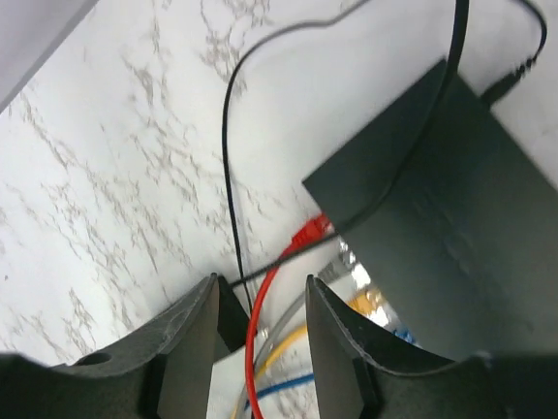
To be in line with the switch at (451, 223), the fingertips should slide 4 in right.
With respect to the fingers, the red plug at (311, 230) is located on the right.
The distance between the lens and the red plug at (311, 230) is 10 in.
